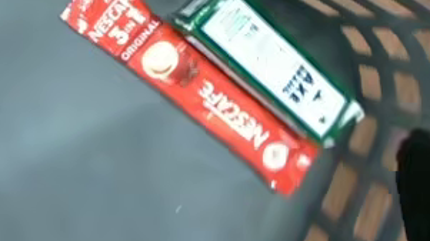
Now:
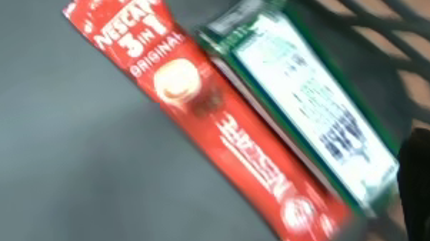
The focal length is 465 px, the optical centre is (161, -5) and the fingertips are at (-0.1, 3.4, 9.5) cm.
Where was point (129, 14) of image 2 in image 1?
[114, 11]
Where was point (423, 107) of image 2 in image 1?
[360, 52]
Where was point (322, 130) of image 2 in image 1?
[283, 83]
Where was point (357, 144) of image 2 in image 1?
[313, 90]
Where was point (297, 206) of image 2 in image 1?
[274, 149]
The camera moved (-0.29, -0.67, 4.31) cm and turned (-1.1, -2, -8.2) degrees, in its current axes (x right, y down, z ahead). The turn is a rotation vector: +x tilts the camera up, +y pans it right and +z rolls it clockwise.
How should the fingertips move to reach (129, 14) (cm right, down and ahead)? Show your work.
Match in image 1: (114, 11)
Lens distortion: small
Without the rotation = (114, 11) rotated by (1.1, 2, 8.2) degrees = (129, -4)
Shift in y = -4 - 14 = -18 px
Pixels from centre = -4 - (-5) = 1 px
Depth = (focal length * move down - pixels from centre * move ahead) / shift = (465 * (-0.67) - 1 * 4.31) / (-18) = (-311.55 - 4.31) / (-18) = -315.86 / (-18) = 17.5 cm
Right of the camera = (x - centre x) * depth / focal length = (129 - 161) * 17.5 / 465 = -1.2 cm
Down from the camera = (y - centre y) * depth / focal length = (14 - (-5)) * 17.5 / 465 = 0.7 cm
Offset = (right, down, depth) - fingertips = (-1.2, 0.7, 17.5) - (-0.1, 3.4, 9.5) = (-1.1, -2.7, 8.0) cm
Would the fingertips close on that exact spot? no
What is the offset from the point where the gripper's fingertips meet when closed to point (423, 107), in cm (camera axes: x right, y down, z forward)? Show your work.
Match in image 1: (360, 52)
Lens distortion: small
Without the rotation = (360, 52) rotated by (1.1, 2, 8.2) degrees = (369, 73)
Shift in x = 369 - 423 = -54 px
Pixels from centre = 369 - 161 = 208 px
Depth = (focal length * move right - pixels from centre * move ahead) / shift = (465 * (-0.29) - 208 * 4.31) / (-54) = (-134.85 - 896.48) / (-54) = -1031.33 / (-54) = 19.1 cm
Right of the camera: about 10.9 cm
Down from the camera: about 4.7 cm
Offset = (right, down, depth) - fingertips = (10.9, 4.7, 19.1) - (-0.1, 3.4, 9.5) = (11.0, 1.3, 9.6) cm
Would the fingertips close on that exact spot? no
